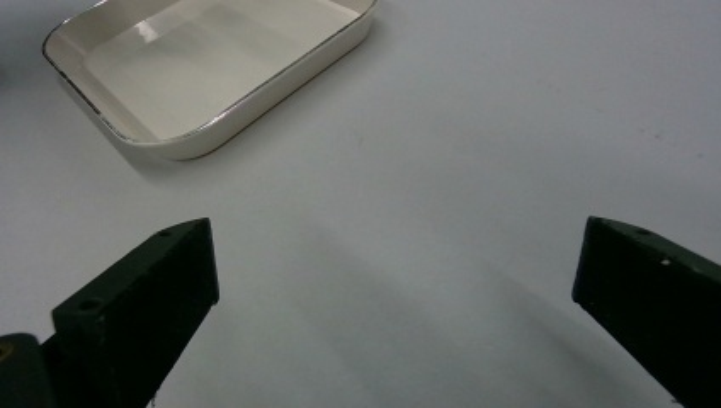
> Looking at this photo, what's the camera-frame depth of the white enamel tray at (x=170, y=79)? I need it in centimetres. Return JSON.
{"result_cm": 19.8}
